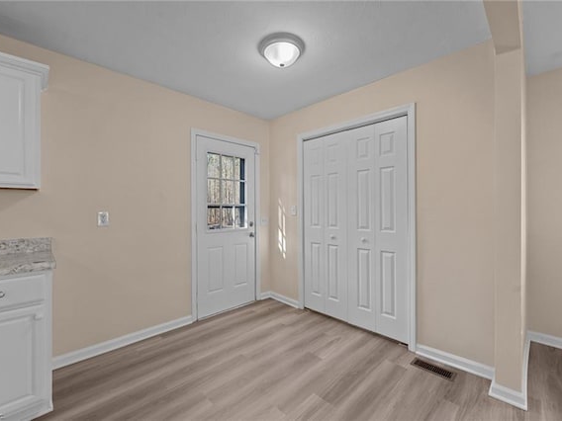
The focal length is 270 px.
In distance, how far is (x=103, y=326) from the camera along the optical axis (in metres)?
2.47

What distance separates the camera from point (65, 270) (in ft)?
7.49

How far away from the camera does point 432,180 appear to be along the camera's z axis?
2319mm

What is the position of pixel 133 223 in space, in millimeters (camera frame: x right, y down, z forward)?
(-1426, 129, 2670)

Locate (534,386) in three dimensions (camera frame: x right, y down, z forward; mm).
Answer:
(1806, 1255, 1911)

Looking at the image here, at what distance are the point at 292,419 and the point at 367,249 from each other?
1638mm

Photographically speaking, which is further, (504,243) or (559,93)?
(559,93)

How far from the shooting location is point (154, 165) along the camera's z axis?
9.23 feet

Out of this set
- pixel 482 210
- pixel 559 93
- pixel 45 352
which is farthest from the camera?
pixel 559 93

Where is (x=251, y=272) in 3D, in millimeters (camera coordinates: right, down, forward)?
(-389, 831, 3688)

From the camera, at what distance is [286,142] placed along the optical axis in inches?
144

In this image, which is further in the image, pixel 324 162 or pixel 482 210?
pixel 324 162

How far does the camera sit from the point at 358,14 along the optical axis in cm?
177

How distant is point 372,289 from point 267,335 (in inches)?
45.5

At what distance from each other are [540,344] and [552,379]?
0.69 m

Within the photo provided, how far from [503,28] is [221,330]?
327 cm

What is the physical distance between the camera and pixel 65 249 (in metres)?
2.28

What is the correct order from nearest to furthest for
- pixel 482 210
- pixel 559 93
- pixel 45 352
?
pixel 45 352 < pixel 482 210 < pixel 559 93

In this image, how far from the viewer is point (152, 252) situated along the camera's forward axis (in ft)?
9.19

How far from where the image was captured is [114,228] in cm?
255

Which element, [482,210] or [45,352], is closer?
[45,352]

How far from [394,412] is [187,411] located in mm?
1303

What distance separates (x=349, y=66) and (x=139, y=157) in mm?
2156
